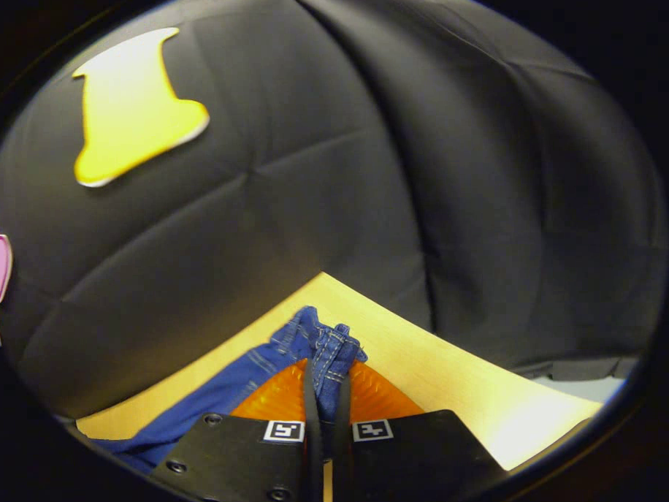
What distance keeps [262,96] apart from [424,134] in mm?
302

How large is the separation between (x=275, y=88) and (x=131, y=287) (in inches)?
13.48

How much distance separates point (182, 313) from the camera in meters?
0.240

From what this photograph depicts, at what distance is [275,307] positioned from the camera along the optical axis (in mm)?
339

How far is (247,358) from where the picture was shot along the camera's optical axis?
0.639 ft

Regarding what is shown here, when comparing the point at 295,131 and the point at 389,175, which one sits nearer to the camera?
the point at 295,131

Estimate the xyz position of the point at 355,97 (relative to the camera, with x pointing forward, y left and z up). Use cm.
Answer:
(33.3, -4.2, 31.1)

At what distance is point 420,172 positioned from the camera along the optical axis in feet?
1.419

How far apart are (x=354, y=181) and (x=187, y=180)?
0.861 feet

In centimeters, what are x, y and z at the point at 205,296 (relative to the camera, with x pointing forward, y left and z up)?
(25.7, 16.2, -6.5)

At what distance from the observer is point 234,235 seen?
0.874 ft

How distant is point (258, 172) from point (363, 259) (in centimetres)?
26.7

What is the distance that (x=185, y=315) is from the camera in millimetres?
243

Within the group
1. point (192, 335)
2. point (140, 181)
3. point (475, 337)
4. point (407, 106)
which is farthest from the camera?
point (475, 337)

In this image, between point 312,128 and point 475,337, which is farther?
point 475,337

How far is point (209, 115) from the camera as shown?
0.642 ft

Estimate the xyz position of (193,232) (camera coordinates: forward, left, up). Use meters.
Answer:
(0.229, 0.158, 0.024)

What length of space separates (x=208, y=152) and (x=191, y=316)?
22.9 centimetres

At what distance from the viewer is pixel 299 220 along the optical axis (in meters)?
0.326

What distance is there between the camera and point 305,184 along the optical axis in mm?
317

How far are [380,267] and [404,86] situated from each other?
427 millimetres

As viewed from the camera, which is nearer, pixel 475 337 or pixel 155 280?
pixel 155 280

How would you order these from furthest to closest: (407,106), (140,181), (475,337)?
(475,337)
(407,106)
(140,181)
